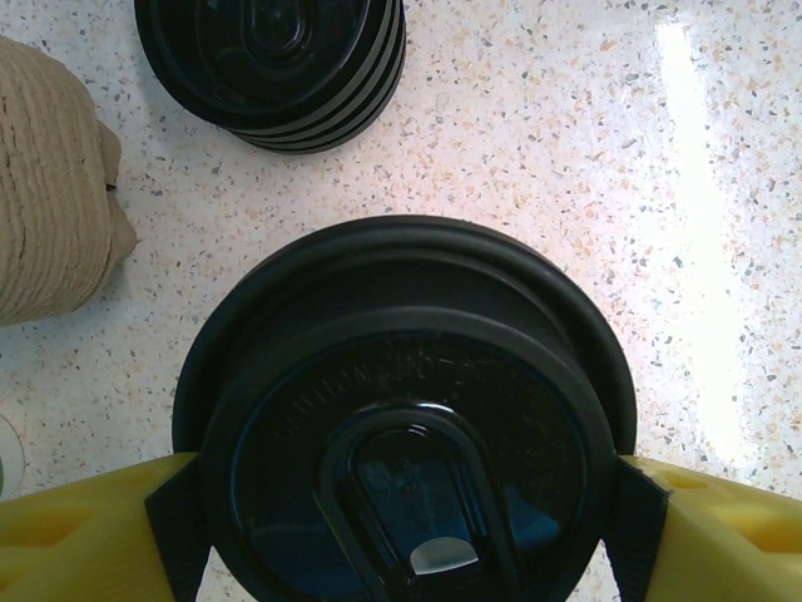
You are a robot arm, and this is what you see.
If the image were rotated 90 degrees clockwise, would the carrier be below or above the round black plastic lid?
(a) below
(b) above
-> b
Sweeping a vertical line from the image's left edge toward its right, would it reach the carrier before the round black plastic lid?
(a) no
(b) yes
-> b
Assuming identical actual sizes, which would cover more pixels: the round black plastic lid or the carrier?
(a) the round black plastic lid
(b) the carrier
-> a
